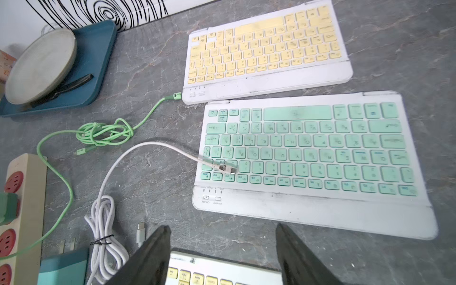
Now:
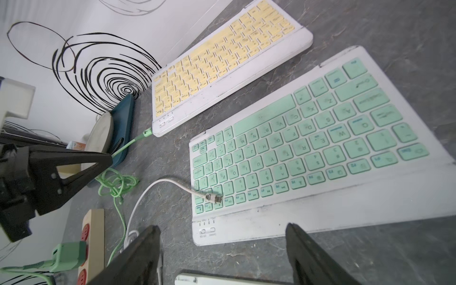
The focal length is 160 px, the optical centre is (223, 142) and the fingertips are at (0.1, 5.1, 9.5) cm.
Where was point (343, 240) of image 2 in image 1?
[345, 246]
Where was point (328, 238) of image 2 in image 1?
[334, 242]
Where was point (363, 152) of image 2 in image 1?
[374, 178]
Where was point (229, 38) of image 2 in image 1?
[278, 32]
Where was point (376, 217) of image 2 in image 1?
[371, 227]
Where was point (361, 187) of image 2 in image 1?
[366, 203]
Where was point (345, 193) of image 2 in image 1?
[353, 204]
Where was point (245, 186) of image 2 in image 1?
[263, 170]
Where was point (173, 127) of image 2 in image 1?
[201, 102]
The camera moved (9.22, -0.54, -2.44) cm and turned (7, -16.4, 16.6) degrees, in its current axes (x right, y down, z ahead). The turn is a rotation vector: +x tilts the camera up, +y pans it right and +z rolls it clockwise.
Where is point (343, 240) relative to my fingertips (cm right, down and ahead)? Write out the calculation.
Same point in image 1: (345, 246)
Lens distortion: small
Without the rotation = (345, 246) rotated by (-7, 16.4, -16.6) degrees = (510, 257)
Shift in x = 510 - 343 = 167 px
Pixels from centre = 510 - 223 = 287 px
Depth = (focal length * move right - pixels from centre * move ahead) / shift = (160 * 9.22 - 287 * (-2.44)) / 167 = (1475.2 - (-700.28)) / 167 = 2175.48 / 167 = 13.0 cm
Right of the camera ≈ 9.8 cm
Down from the camera ≈ 7.5 cm
Offset = (right, down, depth) - fingertips = (9.8, 7.5, 13.0) - (0.1, 5.1, 9.5) = (9.7, 2.4, 3.5) cm
Between the fingers? no
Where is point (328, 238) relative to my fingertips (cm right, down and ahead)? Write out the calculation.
Same point in image 1: (334, 242)
Lens distortion: small
Without the rotation = (334, 242) rotated by (-7, 16.4, -16.6) degrees = (484, 253)
Shift in x = 484 - 328 = 156 px
Pixels from centre = 484 - 223 = 261 px
Depth = (focal length * move right - pixels from centre * move ahead) / shift = (160 * 9.22 - 261 * (-2.44)) / 156 = (1475.2 - (-636.84)) / 156 = 2112.04 / 156 = 13.5 cm
Right of the camera ≈ 8.9 cm
Down from the camera ≈ 7.6 cm
Offset = (right, down, depth) - fingertips = (8.9, 7.6, 13.5) - (0.1, 5.1, 9.5) = (8.8, 2.5, 4.0) cm
Between the fingers? no
